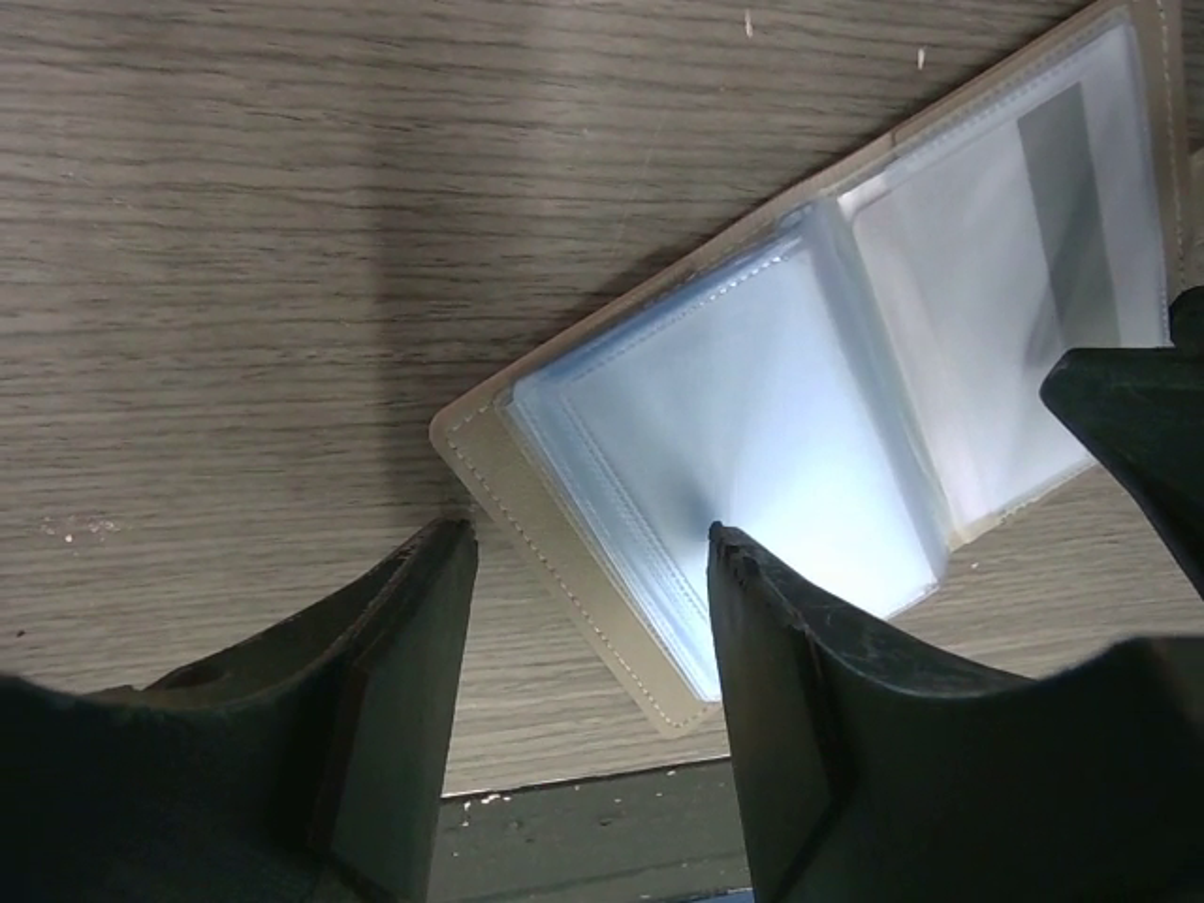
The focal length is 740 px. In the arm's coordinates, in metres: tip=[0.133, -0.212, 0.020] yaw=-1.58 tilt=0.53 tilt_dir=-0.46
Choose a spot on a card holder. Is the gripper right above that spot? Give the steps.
Card holder: at (817, 386)
Spot straight below the gripper: (578, 529)
Offset right in the picture ≈ 0.047 m
Offset up in the picture ≈ 0.030 m
Picture right, in the arm's axes = (cos(yaw), sin(yaw)) = (cos(-1.58), sin(-1.58)) = (-0.009, -1.000)
Picture up, in the arm's axes = (-sin(yaw), cos(yaw)) = (1.000, -0.009)
Move = offset right × picture right + offset up × picture up = 0.047 × (-0.009, -1.000) + 0.030 × (1.000, -0.009) = (0.030, -0.047) m
New position = tip + move = (0.133, -0.212) + (0.030, -0.047) = (0.163, -0.259) m
Distance to move = √(0.030² + (-0.047)²) = 0.056 m
Lined up (within 0.02 m)? 0.056 ≥ 0.02, so no
